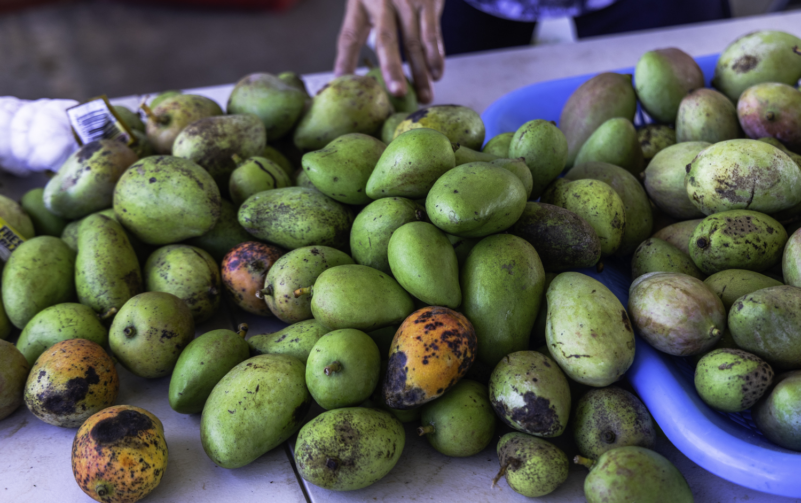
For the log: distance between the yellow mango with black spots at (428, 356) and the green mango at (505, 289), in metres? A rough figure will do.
Around 0.10 metres.

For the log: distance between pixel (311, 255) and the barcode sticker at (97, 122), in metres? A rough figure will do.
Around 0.38 metres.

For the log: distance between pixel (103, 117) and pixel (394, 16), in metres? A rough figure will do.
Around 0.52 metres.

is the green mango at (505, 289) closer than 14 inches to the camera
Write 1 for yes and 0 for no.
0

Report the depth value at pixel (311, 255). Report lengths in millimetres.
That's 658 millimetres.

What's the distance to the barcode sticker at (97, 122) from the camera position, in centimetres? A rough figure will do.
I'd say 85 centimetres.

